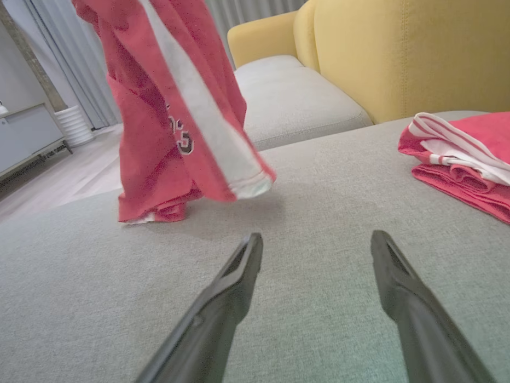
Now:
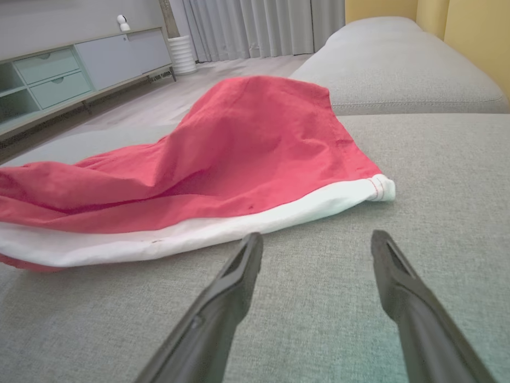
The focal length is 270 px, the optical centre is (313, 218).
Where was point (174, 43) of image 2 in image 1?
[63, 116]
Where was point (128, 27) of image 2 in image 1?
[5, 109]
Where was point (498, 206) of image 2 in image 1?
[328, 206]
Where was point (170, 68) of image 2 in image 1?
[63, 142]
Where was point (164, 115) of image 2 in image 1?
[65, 191]
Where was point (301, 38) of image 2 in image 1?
hidden
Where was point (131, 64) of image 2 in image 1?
[15, 147]
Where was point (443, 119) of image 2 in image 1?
[302, 146]
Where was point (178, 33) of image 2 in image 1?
[65, 105]
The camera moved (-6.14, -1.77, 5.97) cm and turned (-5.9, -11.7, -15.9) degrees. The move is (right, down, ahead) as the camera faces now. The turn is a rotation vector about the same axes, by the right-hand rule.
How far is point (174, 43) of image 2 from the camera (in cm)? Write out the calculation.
Same point in image 1: (63, 116)
Lens distortion: too large to triangulate
Estimated depth ≈ 284.8 cm
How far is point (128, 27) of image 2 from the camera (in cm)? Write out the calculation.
Same point in image 1: (5, 109)
Lens distortion: too large to triangulate
Estimated depth ≈ 254.8 cm
